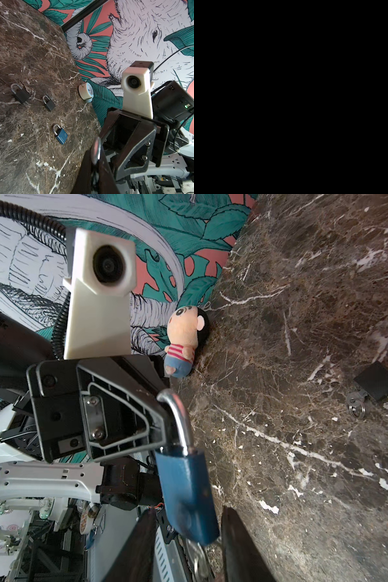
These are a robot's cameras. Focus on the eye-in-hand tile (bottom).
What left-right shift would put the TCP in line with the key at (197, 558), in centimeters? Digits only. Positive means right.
2.1
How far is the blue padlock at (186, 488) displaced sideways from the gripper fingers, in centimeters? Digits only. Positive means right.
0.1
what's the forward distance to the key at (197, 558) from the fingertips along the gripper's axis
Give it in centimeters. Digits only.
14.6
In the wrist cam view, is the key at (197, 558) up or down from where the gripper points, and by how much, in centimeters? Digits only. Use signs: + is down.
30.0
